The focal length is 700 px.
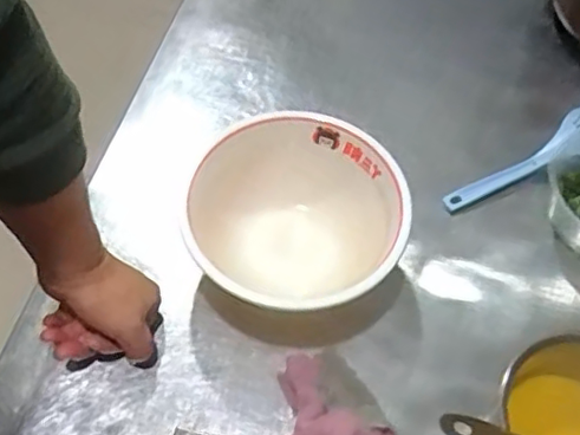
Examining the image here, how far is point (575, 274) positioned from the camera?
0.691 metres

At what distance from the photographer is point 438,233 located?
0.711 m

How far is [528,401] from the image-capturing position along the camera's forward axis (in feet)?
1.913

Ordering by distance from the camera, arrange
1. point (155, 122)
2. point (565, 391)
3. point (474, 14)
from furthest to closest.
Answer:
point (474, 14), point (155, 122), point (565, 391)

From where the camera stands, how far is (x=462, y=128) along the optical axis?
764 millimetres

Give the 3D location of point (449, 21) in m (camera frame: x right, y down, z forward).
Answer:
(0.206, -0.252, 0.897)

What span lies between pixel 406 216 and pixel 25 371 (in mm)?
349

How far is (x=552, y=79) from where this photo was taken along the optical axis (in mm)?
810

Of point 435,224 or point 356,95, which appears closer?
point 435,224

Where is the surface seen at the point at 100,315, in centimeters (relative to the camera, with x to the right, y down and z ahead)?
(-15.3, 7.9, 56.9)

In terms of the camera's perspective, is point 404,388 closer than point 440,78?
Yes

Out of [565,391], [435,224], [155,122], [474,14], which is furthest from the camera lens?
[474,14]

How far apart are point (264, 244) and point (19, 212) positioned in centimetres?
23.2

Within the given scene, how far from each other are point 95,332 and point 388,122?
38.9 cm

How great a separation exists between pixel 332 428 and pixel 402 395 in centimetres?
9.0

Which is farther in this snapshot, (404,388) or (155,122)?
(155,122)

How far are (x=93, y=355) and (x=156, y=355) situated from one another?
0.176 feet

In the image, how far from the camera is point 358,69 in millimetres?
828

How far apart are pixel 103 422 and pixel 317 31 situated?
1.715 ft

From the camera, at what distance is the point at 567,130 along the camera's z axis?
2.417ft

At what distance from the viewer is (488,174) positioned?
0.714 m

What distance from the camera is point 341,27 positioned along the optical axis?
0.866 meters

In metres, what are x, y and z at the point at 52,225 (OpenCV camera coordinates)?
(-0.169, 0.005, 0.499)
